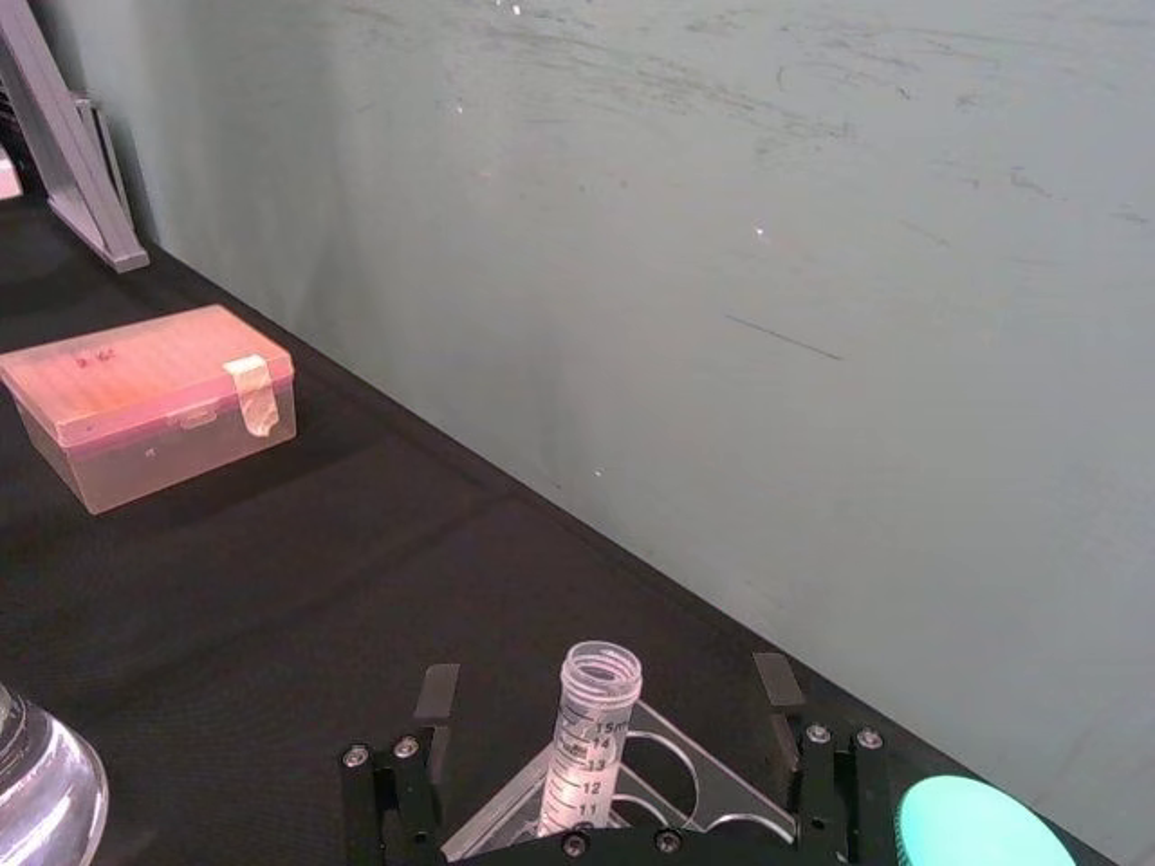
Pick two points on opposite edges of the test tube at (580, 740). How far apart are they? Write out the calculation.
Actual size ≈ 1.6 cm
Edges: (554, 736), (623, 747)
Apparent size = √((623 − 554)² + (747 − 736)²) = 70 px
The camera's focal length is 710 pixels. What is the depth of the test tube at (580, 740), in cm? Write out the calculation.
Depth = focal length × actual size ÷ apparent size = 710 × 1.6 ÷ 70 = 16.2 cm
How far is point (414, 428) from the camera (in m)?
0.437
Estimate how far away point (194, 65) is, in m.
1.104
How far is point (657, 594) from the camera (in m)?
0.351
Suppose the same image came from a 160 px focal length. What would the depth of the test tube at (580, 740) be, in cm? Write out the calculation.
Depth = focal length × actual size ÷ apparent size = 160 × 1.6 ÷ 70 = 3.7 cm
